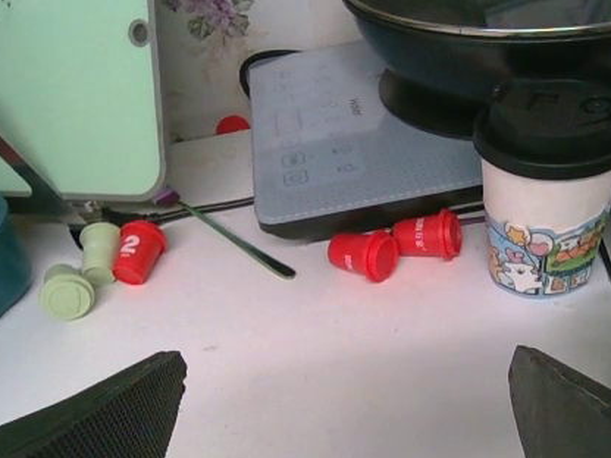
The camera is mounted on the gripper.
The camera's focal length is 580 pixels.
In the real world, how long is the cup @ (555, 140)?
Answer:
13.1 centimetres.
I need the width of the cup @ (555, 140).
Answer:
7.6 centimetres.
